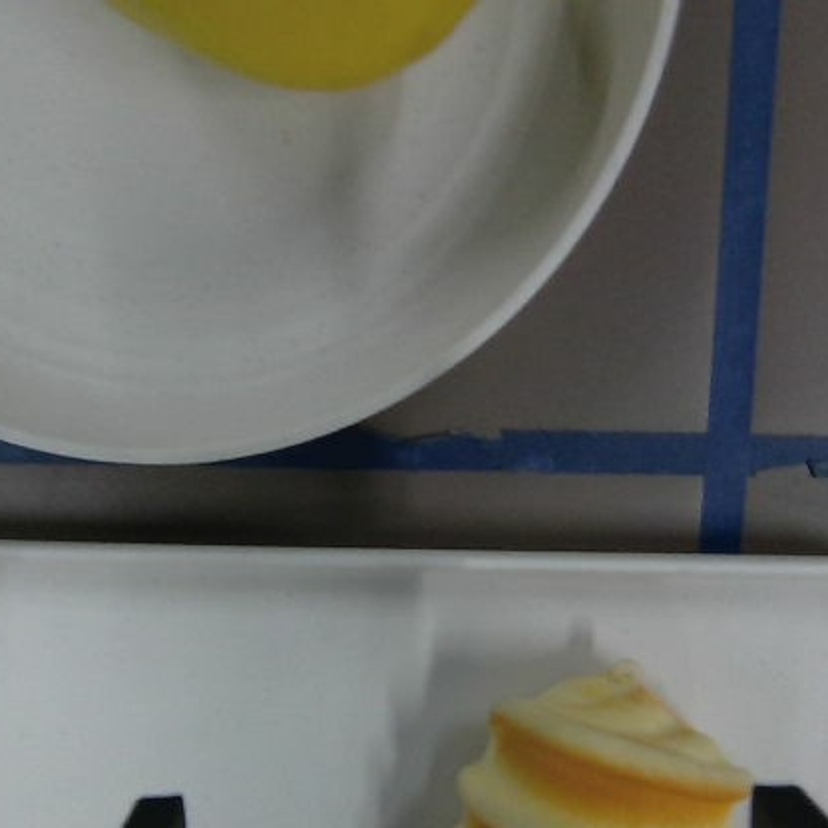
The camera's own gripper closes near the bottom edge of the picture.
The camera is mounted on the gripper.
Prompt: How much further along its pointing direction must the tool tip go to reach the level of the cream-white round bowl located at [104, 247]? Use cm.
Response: around 5.2 cm

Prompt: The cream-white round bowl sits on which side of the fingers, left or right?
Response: left

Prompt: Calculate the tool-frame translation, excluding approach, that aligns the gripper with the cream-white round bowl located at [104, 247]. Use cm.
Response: 7.5 cm left and 10.2 cm up

